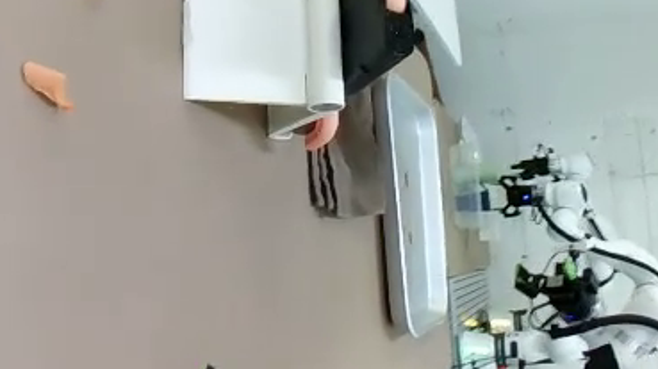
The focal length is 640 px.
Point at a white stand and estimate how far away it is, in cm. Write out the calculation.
Location: (263, 25)
Opposite edges: (184, 49), (339, 49)
Apparent size = 339 - 184 = 155 px
Physical size ≈ 10.6 cm
Distance = focal length × physical size / apparent size = 640 × 10.6 / 155 = 43.8 cm
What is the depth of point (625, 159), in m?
3.76
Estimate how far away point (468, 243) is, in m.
2.58
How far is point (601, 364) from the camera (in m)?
0.13
